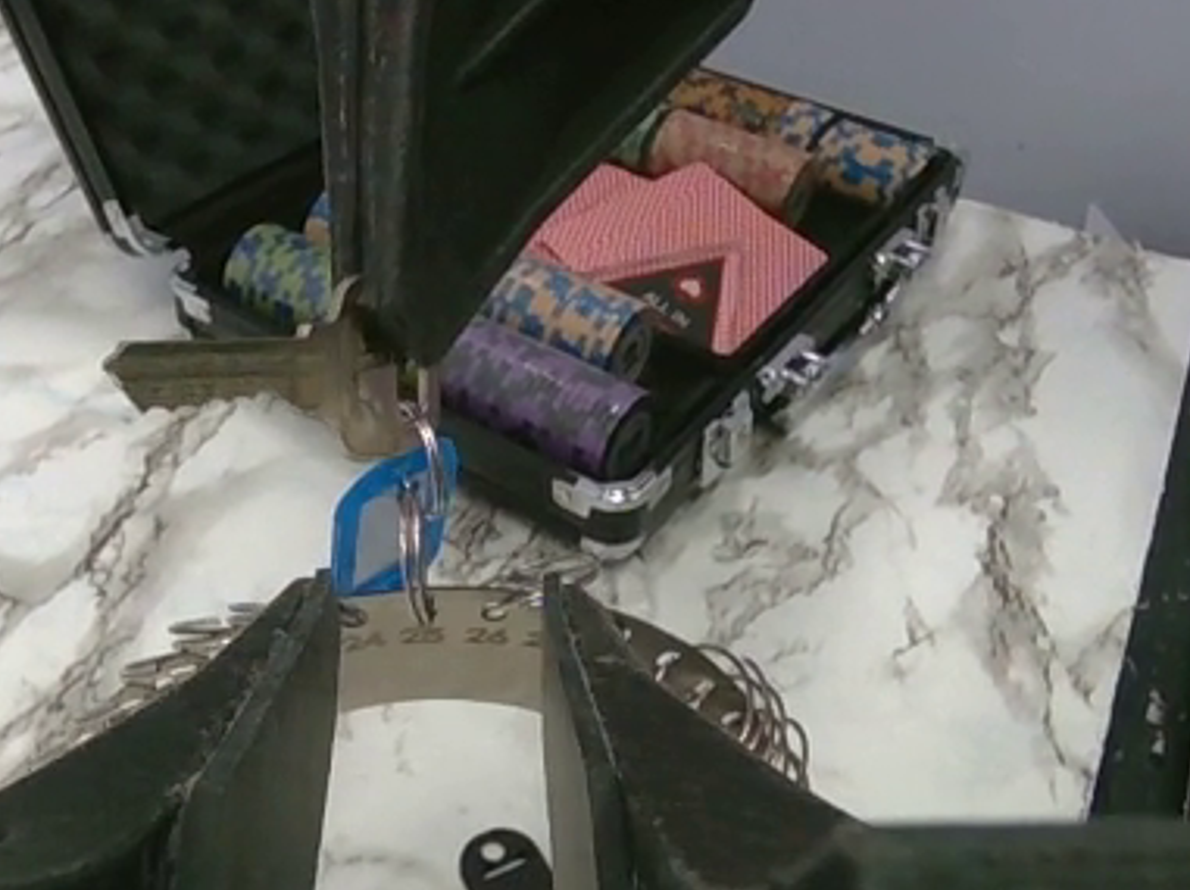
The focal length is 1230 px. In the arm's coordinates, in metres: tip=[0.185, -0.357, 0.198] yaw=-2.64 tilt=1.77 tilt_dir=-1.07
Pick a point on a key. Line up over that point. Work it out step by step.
Key: pixel (317, 370)
Going straight down, the gripper lands: below the picture
Offset right in the picture ≈ -0.016 m
Offset up in the picture ≈ 0.028 m
Picture right, in the arm's axes = (cos(yaw), sin(yaw)) = (cos(-2.64), sin(-2.64)) = (-0.877, -0.481)
Picture up, in the arm's axes = (-sin(yaw), cos(yaw)) = (0.481, -0.877)
Move = offset right · picture right + offset up · picture up = -0.016 · (-0.877, -0.481) + 0.028 · (0.481, -0.877) = (0.028, -0.017) m
Target = tip + move = (0.185, -0.357) + (0.028, -0.017) = (0.213, -0.374) m
Length of the move = √(0.028² + (-0.017)²) = 0.033 m
Lined up to begin with (within 0.02 m)? 0.033 ≥ 0.02, so no
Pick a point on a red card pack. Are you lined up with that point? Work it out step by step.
Red card pack: pixel (679, 242)
Going straight down, the gripper lands: below the picture
Offset right in the picture ≈ 0.090 m
Offset up in the picture ≈ 0.342 m
Picture right, in the arm's axes = (cos(yaw), sin(yaw)) = (cos(-2.64), sin(-2.64)) = (-0.877, -0.481)
Picture up, in the arm's axes = (-sin(yaw), cos(yaw)) = (0.481, -0.877)
Move = offset right · picture right + offset up · picture up = 0.090 · (-0.877, -0.481) + 0.342 · (0.481, -0.877) = (0.086, -0.343) m
Target = tip + move = (0.185, -0.357) + (0.086, -0.343) = (0.271, -0.700) m
Length of the move = √(0.086² + (-0.343)²) = 0.354 m
Lined up (within 0.02 m)? 0.354 ≥ 0.02, so no
